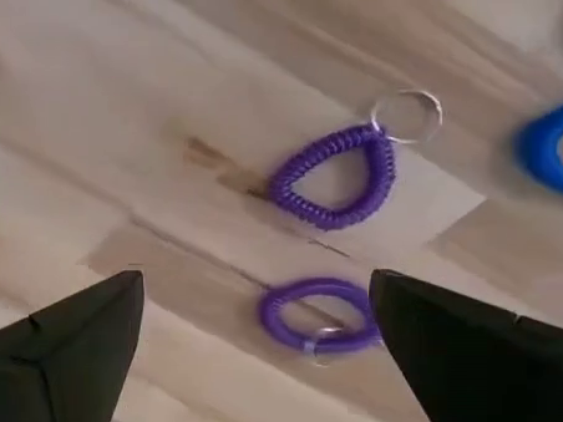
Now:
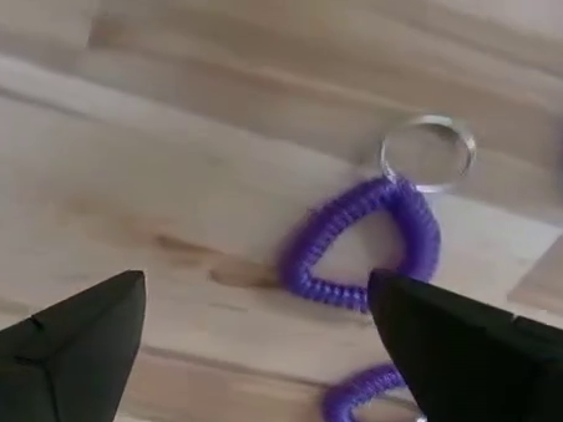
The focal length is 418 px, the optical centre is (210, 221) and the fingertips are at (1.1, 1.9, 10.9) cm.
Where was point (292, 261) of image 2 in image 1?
[280, 175]
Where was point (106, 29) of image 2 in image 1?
out of view
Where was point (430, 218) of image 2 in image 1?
[392, 162]
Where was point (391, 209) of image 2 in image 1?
[366, 149]
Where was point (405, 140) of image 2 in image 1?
[395, 102]
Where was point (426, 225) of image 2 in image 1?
[387, 166]
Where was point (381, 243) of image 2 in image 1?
[350, 173]
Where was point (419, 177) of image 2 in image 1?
[394, 131]
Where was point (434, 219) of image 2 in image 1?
[394, 164]
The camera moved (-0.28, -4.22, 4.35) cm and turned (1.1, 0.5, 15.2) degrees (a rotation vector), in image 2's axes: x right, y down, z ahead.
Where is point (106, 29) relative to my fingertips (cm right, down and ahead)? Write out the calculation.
In image 1: out of view, so can't triangulate
Estimated depth ≈ 10.7 cm
Right of the camera = (x − centre x) × depth / focal length = (106 − 210) × 10.7 / 418 = -2.7 cm
Down from the camera = (y − centre y) × depth / focal length = (29 − 221) × 10.7 / 418 = -4.9 cm
Offset = (right, down, depth) − fingertips = (-2.7, -4.9, 10.7) − (1.1, 1.9, 10.9) = (-3.8, -6.8, -0.2) cm
Would the fingertips close on that exact spot? no
